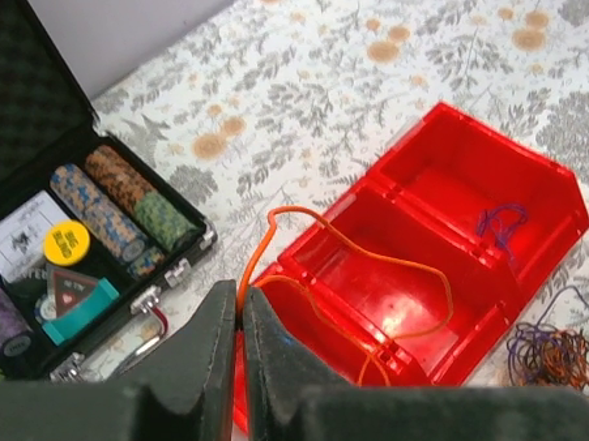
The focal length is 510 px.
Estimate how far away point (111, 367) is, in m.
0.50
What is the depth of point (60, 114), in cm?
58.3
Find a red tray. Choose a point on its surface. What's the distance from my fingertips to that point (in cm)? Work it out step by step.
Where the fingertips would meet: pixel (239, 296), depth ≈ 14.9 cm
Red tray: pixel (415, 209), depth ≈ 45.6 cm
Forward = object depth - fingertip depth = 45.6 - 14.9 = 30.7 cm
Right of the fingertips ≈ 15.4 cm
Down from the fingertips ≈ -4.0 cm
Distance = √(forward² + right² + down²) = √(30.7² + 15.4² + (-4.0)²) = 34.6 cm
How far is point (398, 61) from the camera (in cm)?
65.2
